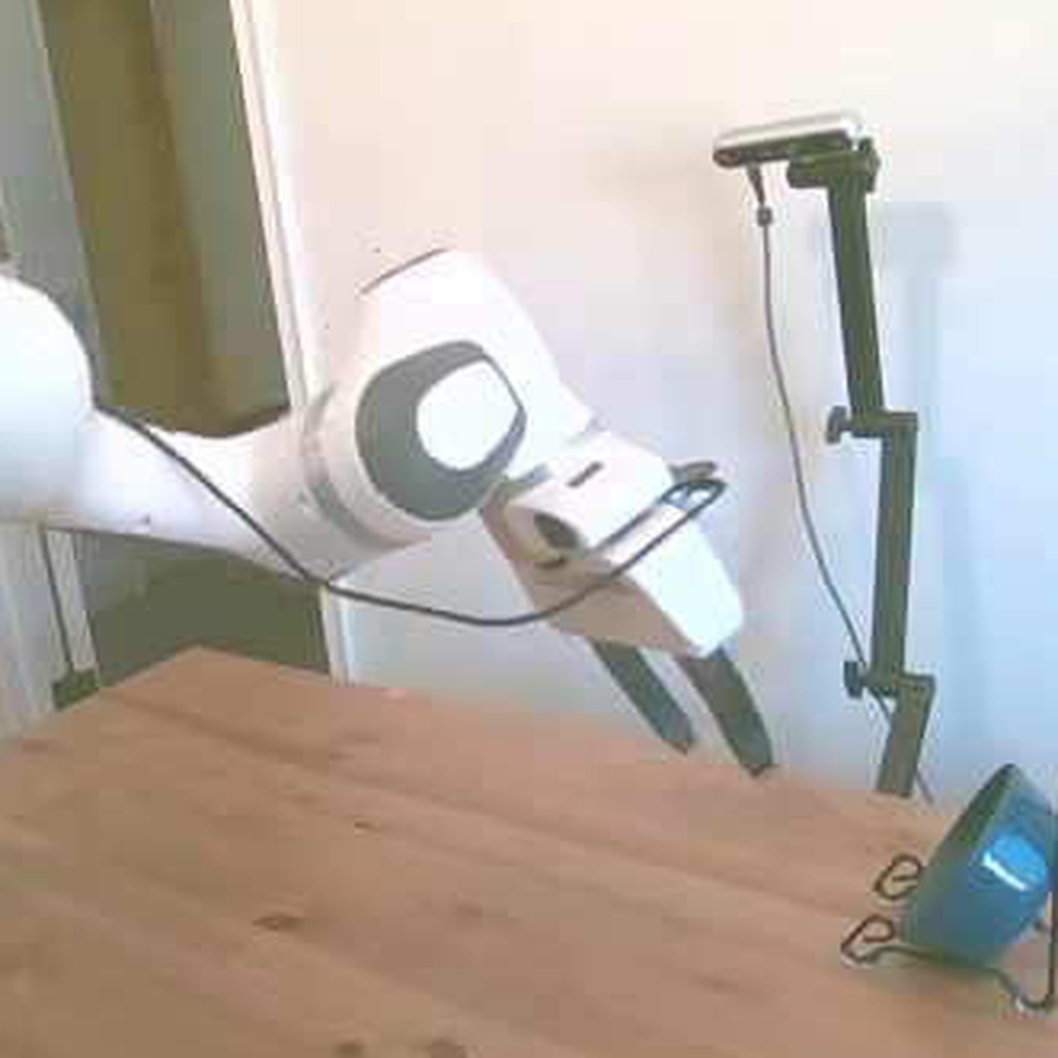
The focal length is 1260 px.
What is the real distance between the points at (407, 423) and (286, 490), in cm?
8.7
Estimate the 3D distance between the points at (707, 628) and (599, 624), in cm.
10.5
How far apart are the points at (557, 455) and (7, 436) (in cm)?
31.3
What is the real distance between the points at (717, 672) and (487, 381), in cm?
21.1
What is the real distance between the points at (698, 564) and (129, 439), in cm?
30.4
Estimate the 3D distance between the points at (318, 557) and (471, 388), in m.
0.128
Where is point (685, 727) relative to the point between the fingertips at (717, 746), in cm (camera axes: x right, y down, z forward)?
-1.0, -0.5, 3.9
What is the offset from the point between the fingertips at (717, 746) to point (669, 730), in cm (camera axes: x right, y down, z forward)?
-2.1, -0.3, 3.6
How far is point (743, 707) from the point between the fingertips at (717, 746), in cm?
6.3
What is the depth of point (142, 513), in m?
0.653
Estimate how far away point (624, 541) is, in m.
0.655
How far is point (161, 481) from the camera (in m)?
0.663
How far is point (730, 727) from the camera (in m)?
0.709
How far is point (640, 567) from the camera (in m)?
0.649
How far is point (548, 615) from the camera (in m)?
0.822
